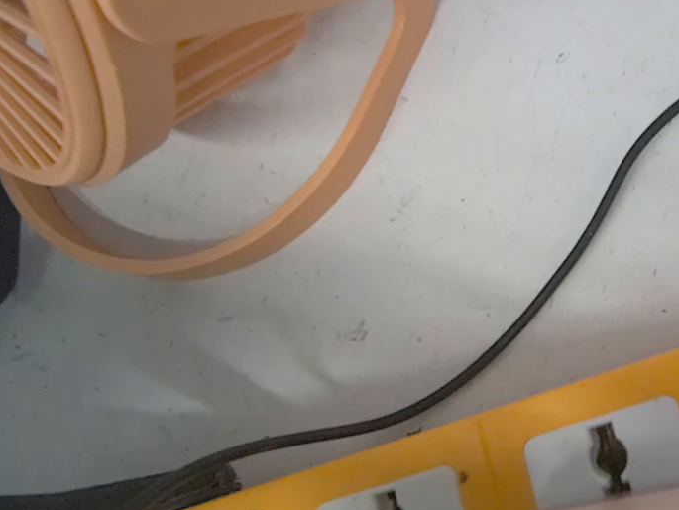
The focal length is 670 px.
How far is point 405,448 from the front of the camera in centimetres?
16.1

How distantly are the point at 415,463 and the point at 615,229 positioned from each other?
0.078m

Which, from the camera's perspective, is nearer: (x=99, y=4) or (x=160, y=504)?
(x=99, y=4)

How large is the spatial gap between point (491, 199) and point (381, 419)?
2.59 inches

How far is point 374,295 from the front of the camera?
0.675 ft

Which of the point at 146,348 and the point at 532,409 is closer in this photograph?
the point at 532,409

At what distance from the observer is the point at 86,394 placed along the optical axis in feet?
0.813

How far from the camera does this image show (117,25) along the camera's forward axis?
0.441 ft

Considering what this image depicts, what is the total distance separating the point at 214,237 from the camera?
9.13 inches

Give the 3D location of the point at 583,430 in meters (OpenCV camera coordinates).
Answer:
(0.054, 0.037, 0.141)

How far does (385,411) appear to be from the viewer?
0.198 m

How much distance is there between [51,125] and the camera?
6.48 inches

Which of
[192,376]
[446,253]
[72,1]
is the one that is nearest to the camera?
[72,1]

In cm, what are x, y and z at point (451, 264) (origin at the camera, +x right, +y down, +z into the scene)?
(3.4, 0.3, 19.5)

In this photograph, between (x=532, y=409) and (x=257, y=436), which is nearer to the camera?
(x=532, y=409)

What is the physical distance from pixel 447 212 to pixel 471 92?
0.036 metres

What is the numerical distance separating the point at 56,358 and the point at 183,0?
0.148 metres

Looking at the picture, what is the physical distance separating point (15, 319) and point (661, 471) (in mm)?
213

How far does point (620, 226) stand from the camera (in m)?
0.173

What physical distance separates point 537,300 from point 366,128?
0.072 meters

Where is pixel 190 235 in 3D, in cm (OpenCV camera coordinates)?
(-4.2, -0.6, 23.6)

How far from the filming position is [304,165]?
22.1cm

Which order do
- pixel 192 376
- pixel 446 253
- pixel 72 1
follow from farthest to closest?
pixel 192 376 → pixel 446 253 → pixel 72 1
